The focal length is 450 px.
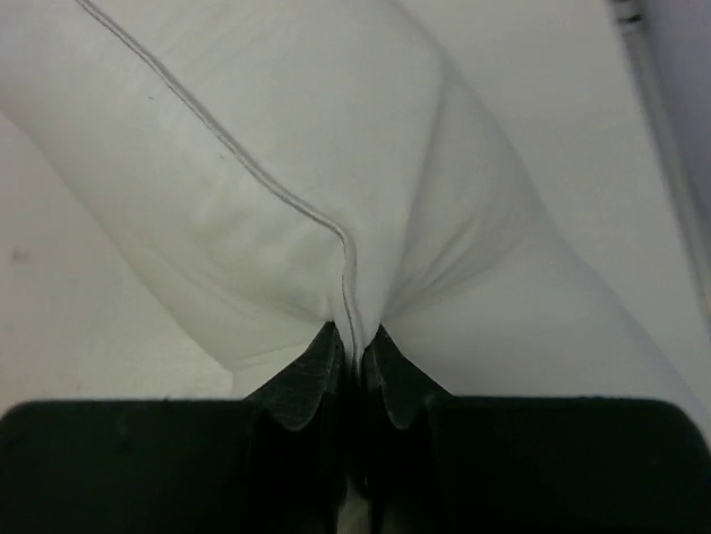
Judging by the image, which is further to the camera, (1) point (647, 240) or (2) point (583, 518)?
(1) point (647, 240)

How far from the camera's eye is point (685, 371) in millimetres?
384

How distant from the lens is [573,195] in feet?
1.367

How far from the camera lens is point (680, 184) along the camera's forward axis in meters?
0.425

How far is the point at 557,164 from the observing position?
423mm

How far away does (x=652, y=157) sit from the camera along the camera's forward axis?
427 millimetres

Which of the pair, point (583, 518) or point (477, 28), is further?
point (477, 28)

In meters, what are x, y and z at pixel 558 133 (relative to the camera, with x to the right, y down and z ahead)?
(0.198, -0.130, 0.431)

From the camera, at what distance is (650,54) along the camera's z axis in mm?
459

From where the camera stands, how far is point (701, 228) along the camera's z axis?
41.6 centimetres

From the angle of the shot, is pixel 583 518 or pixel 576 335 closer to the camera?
pixel 583 518

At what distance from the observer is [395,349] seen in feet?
0.363

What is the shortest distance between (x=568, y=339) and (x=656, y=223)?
15.6 cm

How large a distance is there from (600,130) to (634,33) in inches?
5.08

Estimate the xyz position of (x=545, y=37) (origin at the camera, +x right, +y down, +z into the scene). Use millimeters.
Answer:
(196, -236, 455)

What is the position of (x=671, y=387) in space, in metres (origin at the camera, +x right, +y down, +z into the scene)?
(0.264, 0.100, 0.368)

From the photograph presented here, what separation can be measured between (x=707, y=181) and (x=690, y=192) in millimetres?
23

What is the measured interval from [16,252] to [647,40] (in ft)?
2.127

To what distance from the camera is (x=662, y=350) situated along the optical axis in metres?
0.387

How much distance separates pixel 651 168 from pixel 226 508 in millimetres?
503

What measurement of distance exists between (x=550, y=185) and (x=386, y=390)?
39.2 centimetres
